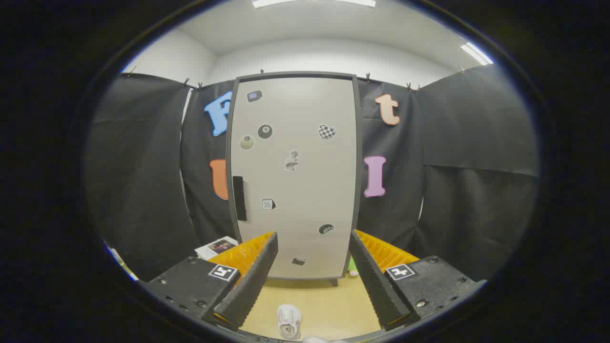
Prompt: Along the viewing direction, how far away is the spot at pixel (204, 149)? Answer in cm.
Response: 93.8 cm

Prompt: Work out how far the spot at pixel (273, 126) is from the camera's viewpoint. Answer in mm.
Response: 392 mm

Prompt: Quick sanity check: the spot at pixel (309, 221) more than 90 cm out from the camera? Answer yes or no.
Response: no

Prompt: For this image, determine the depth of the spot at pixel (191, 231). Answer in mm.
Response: 910 mm

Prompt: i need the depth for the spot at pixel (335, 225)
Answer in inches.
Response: 17.4 in

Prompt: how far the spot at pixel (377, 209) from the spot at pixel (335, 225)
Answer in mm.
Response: 646 mm

